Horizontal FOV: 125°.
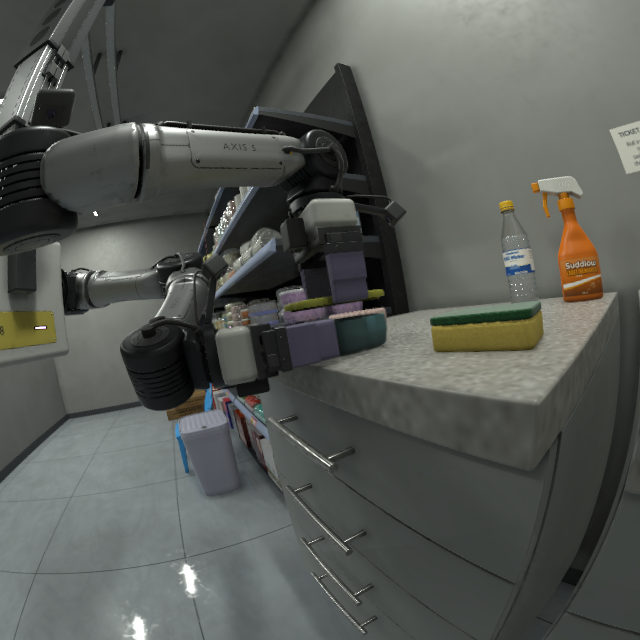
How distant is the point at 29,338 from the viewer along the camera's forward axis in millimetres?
381

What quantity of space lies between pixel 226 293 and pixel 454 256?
4.322 ft

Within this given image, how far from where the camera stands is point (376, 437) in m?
0.270

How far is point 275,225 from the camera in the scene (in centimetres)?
126.3

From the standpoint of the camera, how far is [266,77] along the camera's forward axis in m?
1.634

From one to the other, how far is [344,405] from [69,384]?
4584 mm

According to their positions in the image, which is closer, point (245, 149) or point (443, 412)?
point (443, 412)

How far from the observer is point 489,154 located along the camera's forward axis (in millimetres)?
577

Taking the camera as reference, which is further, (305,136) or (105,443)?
(105,443)

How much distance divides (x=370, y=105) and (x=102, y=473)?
275.0 centimetres

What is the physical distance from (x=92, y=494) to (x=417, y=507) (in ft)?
6.936

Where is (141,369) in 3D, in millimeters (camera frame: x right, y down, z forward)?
(-169, 47, 241)

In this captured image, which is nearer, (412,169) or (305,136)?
(305,136)

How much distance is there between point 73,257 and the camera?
10.221 ft

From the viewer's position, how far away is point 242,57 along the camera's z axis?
1373 millimetres

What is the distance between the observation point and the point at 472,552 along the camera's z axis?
0.545 ft

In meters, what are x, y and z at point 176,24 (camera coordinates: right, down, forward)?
(-0.825, -1.698, 0.923)

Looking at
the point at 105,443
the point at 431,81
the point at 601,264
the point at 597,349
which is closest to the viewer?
the point at 597,349

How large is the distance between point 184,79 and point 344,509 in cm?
244.7

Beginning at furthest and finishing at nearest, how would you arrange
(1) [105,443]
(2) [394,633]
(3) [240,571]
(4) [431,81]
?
(1) [105,443], (3) [240,571], (4) [431,81], (2) [394,633]

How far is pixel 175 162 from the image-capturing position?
204 millimetres

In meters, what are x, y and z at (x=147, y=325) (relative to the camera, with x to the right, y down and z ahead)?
(-0.175, 0.006, 0.263)

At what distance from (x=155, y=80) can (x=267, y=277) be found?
1719mm
